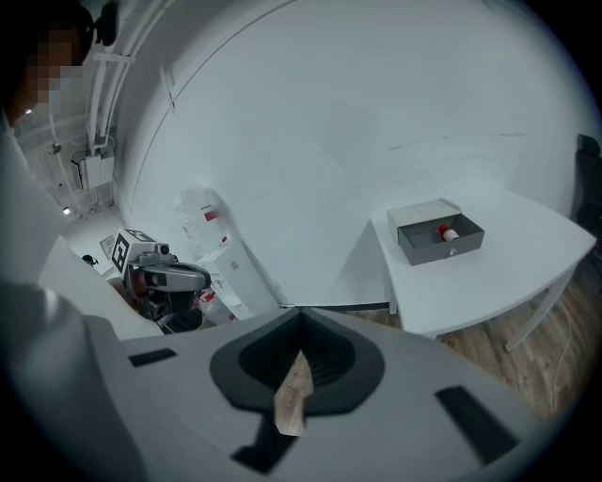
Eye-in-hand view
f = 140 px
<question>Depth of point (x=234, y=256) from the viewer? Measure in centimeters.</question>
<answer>roughly 87.6 cm</answer>
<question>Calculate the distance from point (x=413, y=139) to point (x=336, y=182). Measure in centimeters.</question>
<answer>roughly 40.1 cm</answer>
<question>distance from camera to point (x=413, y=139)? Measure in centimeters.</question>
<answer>roughly 44.1 cm</answer>
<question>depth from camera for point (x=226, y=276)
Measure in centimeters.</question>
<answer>roughly 79.1 cm</answer>
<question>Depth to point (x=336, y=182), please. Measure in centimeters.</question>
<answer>roughly 63.0 cm</answer>
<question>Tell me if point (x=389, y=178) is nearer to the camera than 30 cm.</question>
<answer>no</answer>
